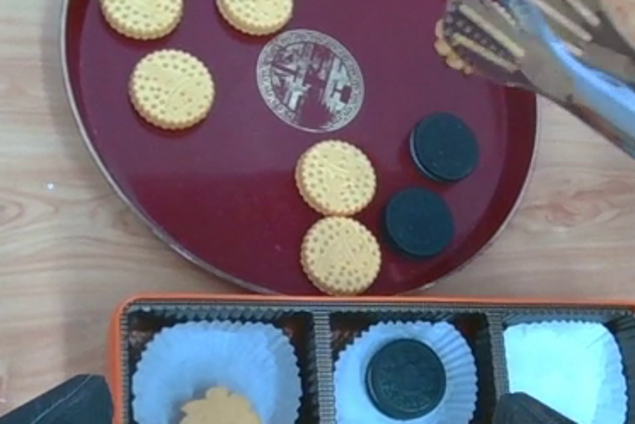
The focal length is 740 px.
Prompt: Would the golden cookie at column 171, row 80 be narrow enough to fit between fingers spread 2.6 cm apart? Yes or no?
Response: no

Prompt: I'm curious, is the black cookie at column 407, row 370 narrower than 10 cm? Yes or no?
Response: yes

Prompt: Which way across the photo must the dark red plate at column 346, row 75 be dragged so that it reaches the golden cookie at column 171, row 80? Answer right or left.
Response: left

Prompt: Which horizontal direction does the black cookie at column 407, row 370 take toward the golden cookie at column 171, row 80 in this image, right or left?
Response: left

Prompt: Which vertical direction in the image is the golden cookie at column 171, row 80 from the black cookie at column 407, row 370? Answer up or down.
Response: up

